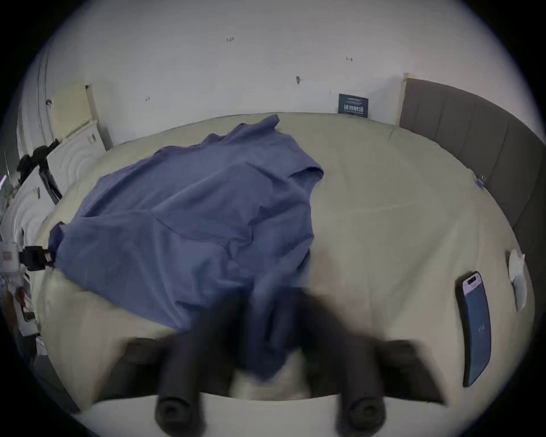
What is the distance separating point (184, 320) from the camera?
101mm

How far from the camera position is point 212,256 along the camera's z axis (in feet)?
0.46

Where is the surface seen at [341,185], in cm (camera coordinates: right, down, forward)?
(9.8, -4.8, 21.7)

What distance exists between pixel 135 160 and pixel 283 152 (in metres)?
0.53

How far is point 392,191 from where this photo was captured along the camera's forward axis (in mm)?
201

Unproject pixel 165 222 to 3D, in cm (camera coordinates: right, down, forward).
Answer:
(-13.2, 0.5, 17.1)

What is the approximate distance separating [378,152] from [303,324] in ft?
1.25

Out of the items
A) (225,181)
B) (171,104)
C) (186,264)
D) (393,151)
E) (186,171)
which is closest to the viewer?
(186,264)

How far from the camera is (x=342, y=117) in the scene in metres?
0.61

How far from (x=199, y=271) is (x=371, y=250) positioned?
167mm

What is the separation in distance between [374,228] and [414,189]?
0.14m

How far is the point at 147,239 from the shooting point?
0.16m

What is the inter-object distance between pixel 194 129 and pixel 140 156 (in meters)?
0.28

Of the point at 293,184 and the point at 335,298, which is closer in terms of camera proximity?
the point at 335,298

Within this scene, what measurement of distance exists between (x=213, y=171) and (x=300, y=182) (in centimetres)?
13.8

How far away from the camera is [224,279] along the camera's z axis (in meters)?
0.13

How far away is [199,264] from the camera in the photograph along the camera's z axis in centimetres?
13.7

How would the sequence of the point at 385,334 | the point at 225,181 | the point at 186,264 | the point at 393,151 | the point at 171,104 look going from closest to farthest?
the point at 385,334 < the point at 186,264 < the point at 225,181 < the point at 393,151 < the point at 171,104

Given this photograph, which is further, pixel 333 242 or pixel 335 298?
pixel 333 242

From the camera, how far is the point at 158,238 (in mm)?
158

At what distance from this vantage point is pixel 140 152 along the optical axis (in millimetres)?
486

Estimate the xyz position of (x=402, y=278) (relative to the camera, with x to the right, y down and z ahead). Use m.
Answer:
(0.125, 0.058, 0.116)

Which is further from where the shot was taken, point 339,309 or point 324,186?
point 324,186
